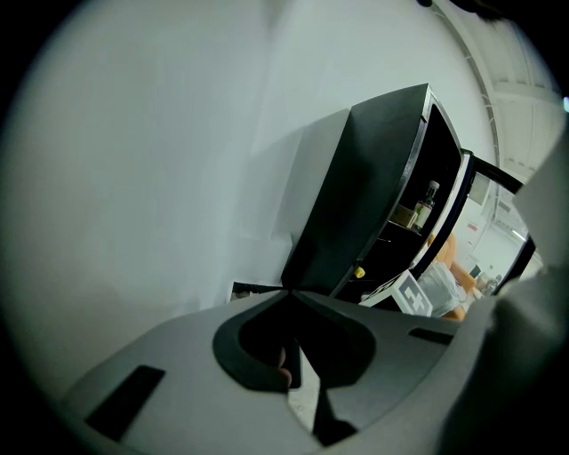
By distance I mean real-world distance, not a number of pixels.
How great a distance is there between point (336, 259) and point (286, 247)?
256 millimetres

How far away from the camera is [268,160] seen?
43.3 centimetres

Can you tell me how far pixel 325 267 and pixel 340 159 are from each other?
1.350 ft

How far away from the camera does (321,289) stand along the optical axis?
45.2cm

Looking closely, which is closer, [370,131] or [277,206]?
[370,131]

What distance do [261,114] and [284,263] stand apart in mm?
629

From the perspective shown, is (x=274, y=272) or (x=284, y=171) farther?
(x=274, y=272)

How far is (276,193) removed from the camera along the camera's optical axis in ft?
1.624

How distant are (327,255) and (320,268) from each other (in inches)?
2.48

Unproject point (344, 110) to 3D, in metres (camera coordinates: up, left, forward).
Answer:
(0.482, -0.239, 0.436)

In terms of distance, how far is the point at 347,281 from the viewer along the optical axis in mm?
381

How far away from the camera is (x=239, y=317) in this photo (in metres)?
0.065

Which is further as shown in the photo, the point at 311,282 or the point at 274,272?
the point at 274,272

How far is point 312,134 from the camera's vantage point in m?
0.476

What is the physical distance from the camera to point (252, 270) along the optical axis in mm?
647

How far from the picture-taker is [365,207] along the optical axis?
334 mm

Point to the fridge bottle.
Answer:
(428,203)

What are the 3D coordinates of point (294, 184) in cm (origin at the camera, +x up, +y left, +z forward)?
(17.7, -3.2, 56.6)
